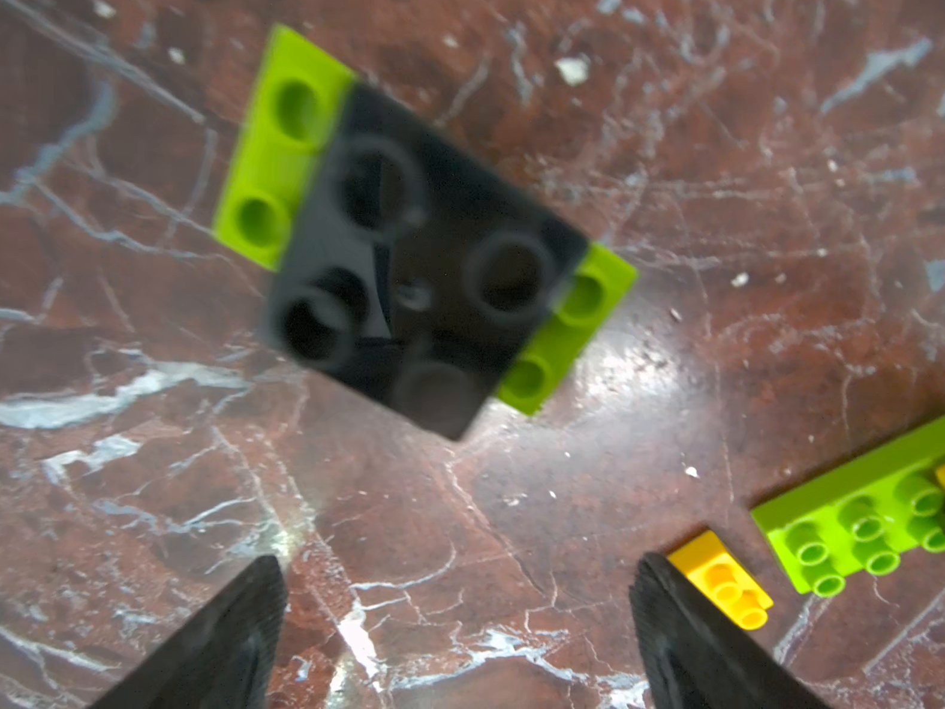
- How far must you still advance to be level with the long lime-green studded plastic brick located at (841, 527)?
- approximately 2.6 cm
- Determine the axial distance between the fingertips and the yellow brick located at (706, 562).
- approximately 2.7 cm
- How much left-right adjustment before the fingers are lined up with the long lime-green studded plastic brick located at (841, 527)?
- right by 11.8 cm
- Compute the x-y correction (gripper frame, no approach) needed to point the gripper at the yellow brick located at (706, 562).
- right by 8.1 cm; down by 3.1 cm
